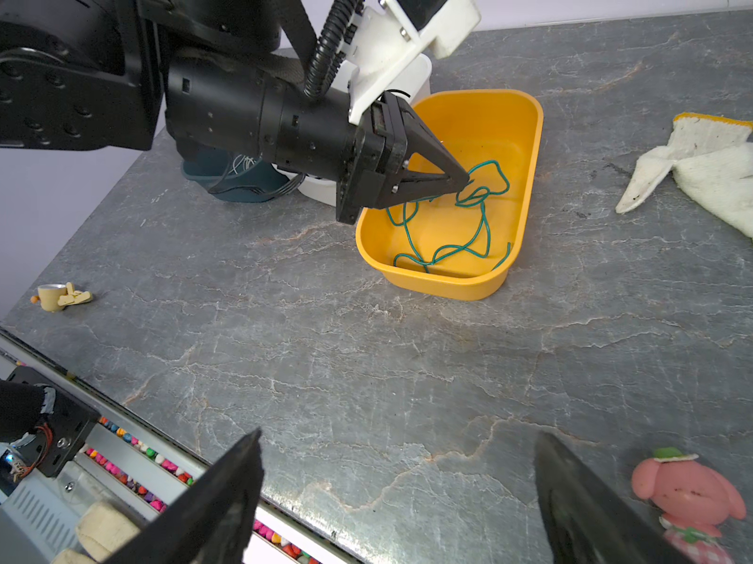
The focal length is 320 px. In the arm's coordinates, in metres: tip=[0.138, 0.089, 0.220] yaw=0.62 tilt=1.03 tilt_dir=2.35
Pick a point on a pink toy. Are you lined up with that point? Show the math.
Pink toy: pixel (691, 492)
Where the gripper would land if lowered straight down: (457, 464)
Error right in the picture ≈ 0.147 m
Error up in the picture ≈ -0.018 m
Picture right, in the arm's axes = (cos(yaw), sin(yaw)) = (cos(0.62), sin(0.62)) = (0.814, 0.581)
Picture up, in the arm's axes = (-sin(yaw), cos(yaw)) = (-0.581, 0.814)
Move = error right × picture right + error up × picture up = 0.147 × (0.814, 0.581) + (-0.018) × (-0.581, 0.814) = (0.130, 0.071) m
New position = tip + move = (0.138, 0.089) + (0.130, 0.071) = (0.268, 0.160) m
Distance to move = √(0.130² + 0.071²) = 0.148 m
Lined up (within 0.02 m)? 0.148 ≥ 0.02, so no
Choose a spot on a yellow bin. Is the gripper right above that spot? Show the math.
Yellow bin: pixel (487, 124)
Where the gripper would land if lowered straight down: (457, 464)
Error right in the picture ≈ 0.079 m
Error up in the picture ≈ 0.352 m
Picture right, in the arm's axes = (cos(yaw), sin(yaw)) = (cos(0.62), sin(0.62)) = (0.814, 0.581)
Picture up, in the arm's axes = (-sin(yaw), cos(yaw)) = (-0.581, 0.814)
Move = error right × picture right + error up × picture up = 0.079 × (0.814, 0.581) + 0.352 × (-0.581, 0.814) = (-0.140, 0.332) m
New position = tip + move = (0.138, 0.089) + (-0.140, 0.332) = (-0.002, 0.421) m
Distance to move = √((-0.140)² + 0.332²) = 0.360 m
Lined up (within 0.02 m)? 0.360 ≥ 0.02, so no
